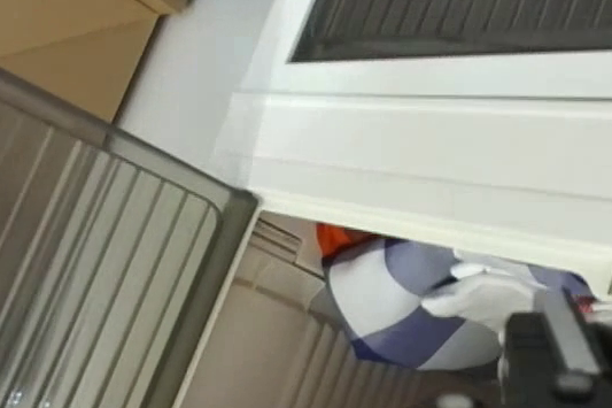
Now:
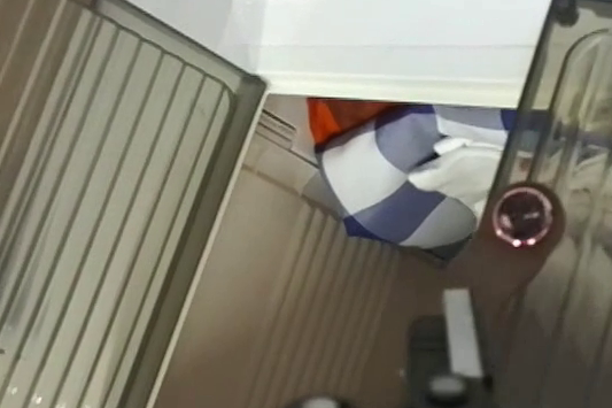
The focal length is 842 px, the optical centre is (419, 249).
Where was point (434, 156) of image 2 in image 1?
[451, 281]
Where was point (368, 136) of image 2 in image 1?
[376, 254]
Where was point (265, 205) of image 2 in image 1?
[265, 322]
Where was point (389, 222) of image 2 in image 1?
[403, 346]
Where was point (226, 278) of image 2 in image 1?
[216, 407]
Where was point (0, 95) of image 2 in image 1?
out of view
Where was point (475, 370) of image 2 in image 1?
on the gripper
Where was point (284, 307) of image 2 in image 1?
out of view
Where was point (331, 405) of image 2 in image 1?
on the gripper
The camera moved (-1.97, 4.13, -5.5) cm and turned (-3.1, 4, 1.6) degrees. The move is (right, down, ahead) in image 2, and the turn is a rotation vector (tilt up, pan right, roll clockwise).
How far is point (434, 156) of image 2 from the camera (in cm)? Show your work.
In image 1: (451, 281)
Lens distortion: small
Without the rotation = (451, 281) rotated by (3.1, -4, -1.6) degrees = (392, 235)
Parallax in y = 235 - 156 = 79 px
Pixels from centre = 235 - 249 = -14 px
Depth = (focal length · move down - pixels from centre · move ahead) / parallax = (842 · 4.13 - (-14) · (-5.5)) / 79 = (3477.46 - 77) / 79 = 3400.46 / 79 = 43.0 cm
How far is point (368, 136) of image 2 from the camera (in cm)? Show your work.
In image 1: (376, 254)
Lens distortion: small
Without the rotation = (376, 254) rotated by (3.1, -4, -1.6) degrees = (316, 210)
Parallax in y = 210 - 136 = 74 px
Pixels from centre = 210 - 249 = -39 px
Depth = (focal length · move down - pixels from centre · move ahead) / parallax = (842 · 4.13 - (-39) · (-5.5)) / 74 = (3477.46 - 214.5) / 74 = 3262.96 / 74 = 44.1 cm
